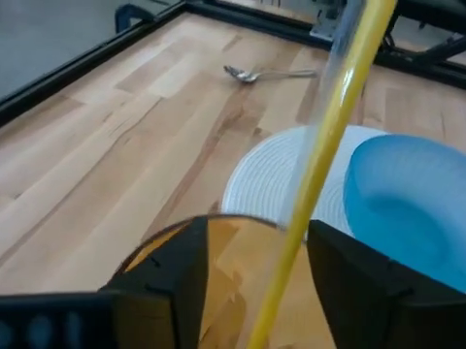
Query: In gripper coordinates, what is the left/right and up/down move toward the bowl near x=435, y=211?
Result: right: 21.9 cm; down: 10.2 cm
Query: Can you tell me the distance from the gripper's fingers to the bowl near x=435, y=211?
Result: 33.0 cm
